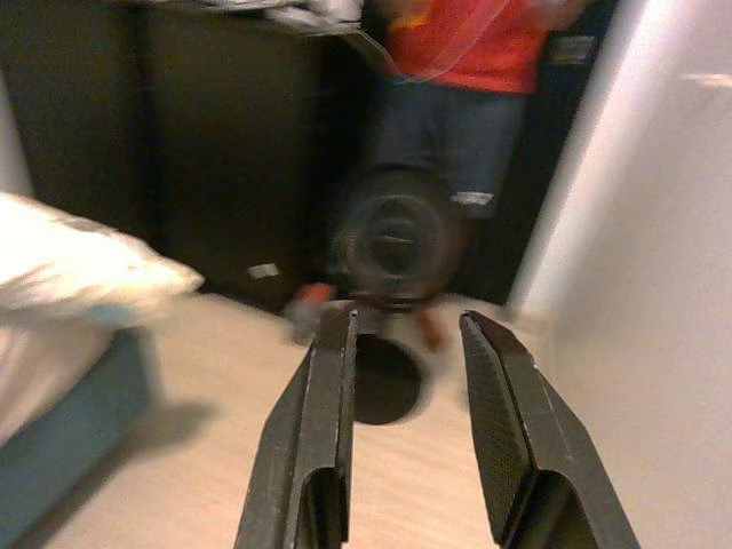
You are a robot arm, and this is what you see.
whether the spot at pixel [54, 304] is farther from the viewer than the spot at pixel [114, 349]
No.
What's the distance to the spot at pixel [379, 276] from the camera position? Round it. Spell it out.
One hundred seven centimetres.
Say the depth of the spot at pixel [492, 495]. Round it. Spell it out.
Eight centimetres.
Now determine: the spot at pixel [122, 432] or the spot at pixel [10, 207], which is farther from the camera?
The spot at pixel [122, 432].
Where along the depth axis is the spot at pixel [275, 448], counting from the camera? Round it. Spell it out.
Seven centimetres.
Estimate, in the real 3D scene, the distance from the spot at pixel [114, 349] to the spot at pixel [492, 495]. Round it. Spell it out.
Ninety-three centimetres.
